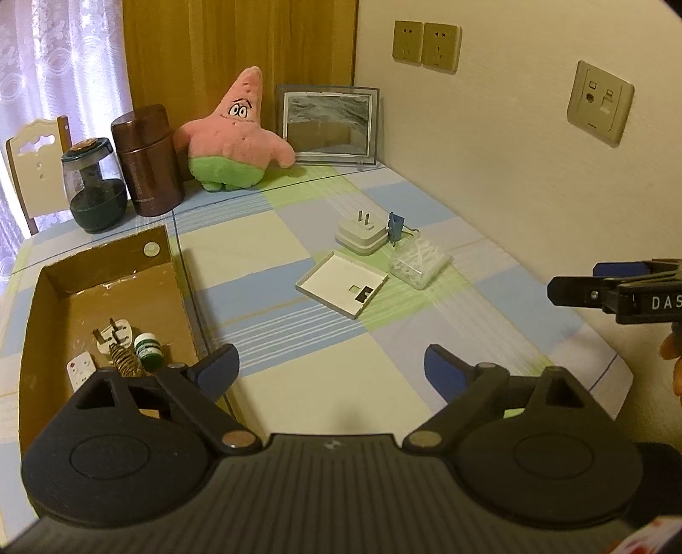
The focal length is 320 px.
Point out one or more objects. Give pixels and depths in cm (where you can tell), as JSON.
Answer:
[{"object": "charger", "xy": [360, 233], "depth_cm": 44.2}, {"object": "cardboard box", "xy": [179, 298]}]

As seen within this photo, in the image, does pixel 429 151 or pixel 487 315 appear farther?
pixel 429 151

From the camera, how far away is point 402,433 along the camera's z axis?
262 mm

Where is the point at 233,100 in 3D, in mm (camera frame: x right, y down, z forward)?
(-184, -319, 517)

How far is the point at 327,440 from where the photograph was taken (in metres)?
0.06

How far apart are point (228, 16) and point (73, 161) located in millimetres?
388

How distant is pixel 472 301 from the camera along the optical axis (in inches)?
15.21

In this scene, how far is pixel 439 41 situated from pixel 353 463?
588 mm

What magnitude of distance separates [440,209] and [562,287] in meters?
0.41

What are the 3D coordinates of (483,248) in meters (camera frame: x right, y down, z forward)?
(0.244, -0.036, 0.473)

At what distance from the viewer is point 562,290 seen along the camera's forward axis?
16.0 centimetres

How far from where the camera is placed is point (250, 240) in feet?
1.53

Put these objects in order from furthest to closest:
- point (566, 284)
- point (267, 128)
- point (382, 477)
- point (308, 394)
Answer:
point (267, 128) → point (308, 394) → point (566, 284) → point (382, 477)

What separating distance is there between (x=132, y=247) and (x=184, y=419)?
40.5cm

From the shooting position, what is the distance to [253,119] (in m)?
0.54

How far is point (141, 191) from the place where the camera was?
0.48 m

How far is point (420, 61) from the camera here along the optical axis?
475 millimetres

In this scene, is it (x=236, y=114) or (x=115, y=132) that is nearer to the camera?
(x=115, y=132)
